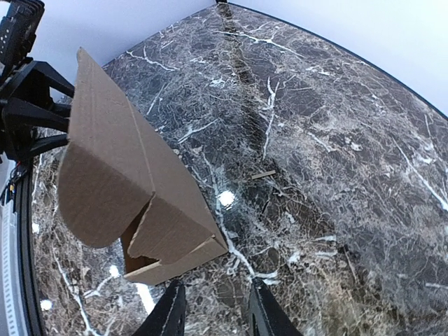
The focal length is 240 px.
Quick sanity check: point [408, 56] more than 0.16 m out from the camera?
yes
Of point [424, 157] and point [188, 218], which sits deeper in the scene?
point [424, 157]
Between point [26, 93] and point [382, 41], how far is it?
0.523 m
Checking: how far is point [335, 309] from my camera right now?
0.192 m
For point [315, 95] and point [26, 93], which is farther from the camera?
point [315, 95]
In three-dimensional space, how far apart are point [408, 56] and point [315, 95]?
0.194 m
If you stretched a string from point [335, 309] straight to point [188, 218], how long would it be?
0.175 m
